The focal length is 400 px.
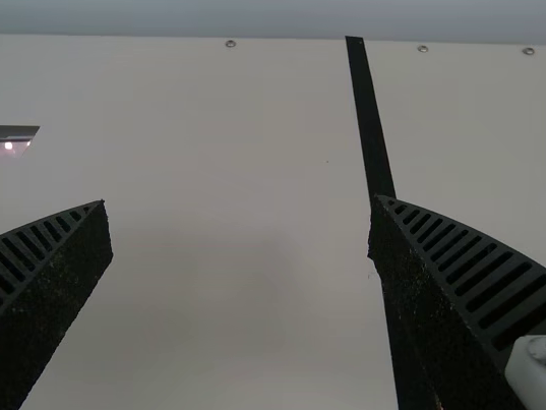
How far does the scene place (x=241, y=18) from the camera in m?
0.580

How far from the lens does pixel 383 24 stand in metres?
0.582

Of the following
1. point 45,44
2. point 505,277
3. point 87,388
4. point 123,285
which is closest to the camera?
point 505,277

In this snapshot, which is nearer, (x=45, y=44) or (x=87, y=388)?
(x=87, y=388)

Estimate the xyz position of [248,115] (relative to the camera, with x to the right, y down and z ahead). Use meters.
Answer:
(-0.027, -0.098, 0.439)

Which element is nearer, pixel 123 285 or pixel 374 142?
pixel 123 285

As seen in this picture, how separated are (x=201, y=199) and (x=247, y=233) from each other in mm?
57

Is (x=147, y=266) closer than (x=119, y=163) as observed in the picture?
Yes

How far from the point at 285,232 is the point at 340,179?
82 mm

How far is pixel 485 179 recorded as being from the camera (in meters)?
0.382

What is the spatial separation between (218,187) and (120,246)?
0.100 metres

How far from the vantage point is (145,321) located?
0.931ft

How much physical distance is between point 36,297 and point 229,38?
1.897 feet

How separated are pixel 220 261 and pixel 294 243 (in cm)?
6.3

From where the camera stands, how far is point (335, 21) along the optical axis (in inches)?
22.88

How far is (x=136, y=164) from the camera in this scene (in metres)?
0.388

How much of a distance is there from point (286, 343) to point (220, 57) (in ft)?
1.250

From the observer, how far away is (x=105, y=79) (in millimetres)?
482

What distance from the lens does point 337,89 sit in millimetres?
473

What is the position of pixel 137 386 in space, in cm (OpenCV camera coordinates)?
(-8.9, 11.9, 25.5)

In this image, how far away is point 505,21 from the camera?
1.885 ft

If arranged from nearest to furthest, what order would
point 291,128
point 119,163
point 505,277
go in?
point 505,277
point 119,163
point 291,128

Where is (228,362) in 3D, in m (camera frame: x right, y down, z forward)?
(-0.030, 0.106, 0.266)
